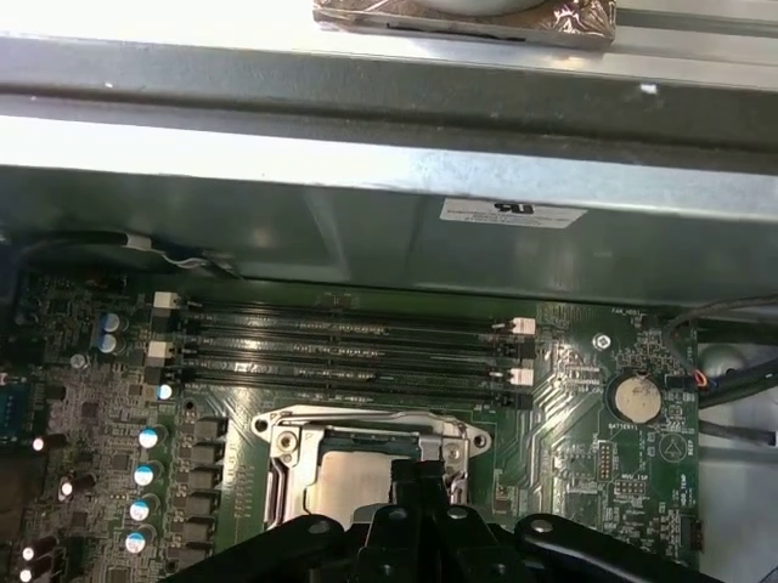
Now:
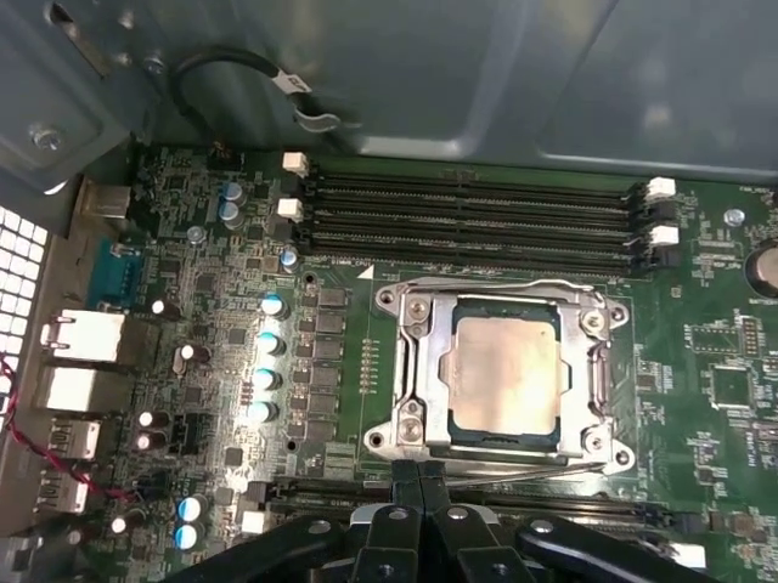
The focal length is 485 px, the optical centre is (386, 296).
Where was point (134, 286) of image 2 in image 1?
[19, 415]
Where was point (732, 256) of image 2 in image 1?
[596, 381]
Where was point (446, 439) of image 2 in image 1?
hidden
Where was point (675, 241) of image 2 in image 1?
[530, 383]
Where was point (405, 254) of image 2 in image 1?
[280, 381]
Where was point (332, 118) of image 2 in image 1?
[199, 261]
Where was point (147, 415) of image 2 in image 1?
[29, 550]
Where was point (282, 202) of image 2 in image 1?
[152, 345]
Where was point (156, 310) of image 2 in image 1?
[37, 446]
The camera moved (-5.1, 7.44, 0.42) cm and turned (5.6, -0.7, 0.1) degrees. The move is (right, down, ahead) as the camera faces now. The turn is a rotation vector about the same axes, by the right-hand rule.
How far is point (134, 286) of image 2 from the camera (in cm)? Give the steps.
Same point in image 1: (19, 415)
Lens distortion: small
With the camera's turn undone = (19, 415) rotated by (-5.6, 0.7, -0.1) degrees = (18, 466)
Parallax in y = 466 - 286 = 180 px
Pixels from centre = 466 - 296 = 170 px
Depth = (focal length * move down - pixels from centre * move ahead) / parallax = (485 * 7.44 - 170 * 0.42) / 180 = (3608.4 - 71.4) / 180 = 3537 / 180 = 19.6 cm
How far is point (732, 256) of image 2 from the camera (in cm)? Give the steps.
Same point in image 1: (596, 381)
Lens distortion: small
With the camera's turn undone = (596, 381) rotated by (-5.6, 0.7, -0.1) degrees = (608, 431)
Parallax in y = 431 - 256 = 175 px
Pixels from centre = 431 - 296 = 135 px
Depth = (focal length * move down - pixels from centre * move ahead) / parallax = (485 * 7.44 - 135 * 0.42) / 175 = (3608.4 - 56.7) / 175 = 3551.7 / 175 = 20.3 cm
